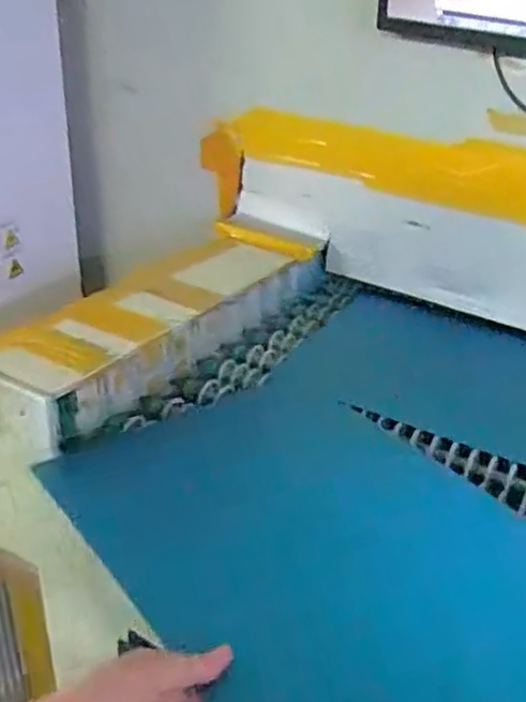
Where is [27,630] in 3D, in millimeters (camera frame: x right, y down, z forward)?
(-345, 418, 1165)

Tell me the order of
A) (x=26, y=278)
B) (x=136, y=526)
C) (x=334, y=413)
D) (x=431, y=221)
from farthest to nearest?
(x=26, y=278) > (x=431, y=221) > (x=334, y=413) > (x=136, y=526)

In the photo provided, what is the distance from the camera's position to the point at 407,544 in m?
0.781

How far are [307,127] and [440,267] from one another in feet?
1.024

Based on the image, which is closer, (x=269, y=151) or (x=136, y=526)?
(x=136, y=526)

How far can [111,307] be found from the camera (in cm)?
94.3

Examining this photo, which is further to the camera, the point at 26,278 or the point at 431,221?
the point at 26,278

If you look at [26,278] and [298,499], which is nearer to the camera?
[298,499]

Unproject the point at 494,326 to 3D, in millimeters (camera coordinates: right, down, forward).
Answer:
(369, -40, 1086)

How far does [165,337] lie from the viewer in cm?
92.5

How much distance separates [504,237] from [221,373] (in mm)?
467

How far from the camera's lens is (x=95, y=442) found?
2.726 feet

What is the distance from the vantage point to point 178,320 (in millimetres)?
949

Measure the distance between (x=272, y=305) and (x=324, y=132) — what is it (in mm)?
294

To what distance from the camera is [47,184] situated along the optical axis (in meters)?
1.140

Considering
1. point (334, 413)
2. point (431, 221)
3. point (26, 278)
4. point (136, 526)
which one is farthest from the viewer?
point (26, 278)

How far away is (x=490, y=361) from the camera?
1.089 metres

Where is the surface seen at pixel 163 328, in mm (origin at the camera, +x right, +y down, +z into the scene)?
(-121, -31, 934)

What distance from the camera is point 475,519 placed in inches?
29.87

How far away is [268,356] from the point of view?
1.006 m

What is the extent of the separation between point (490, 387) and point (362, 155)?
417 mm

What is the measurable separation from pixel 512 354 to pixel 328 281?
32.0 centimetres

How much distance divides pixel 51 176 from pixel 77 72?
1.671ft
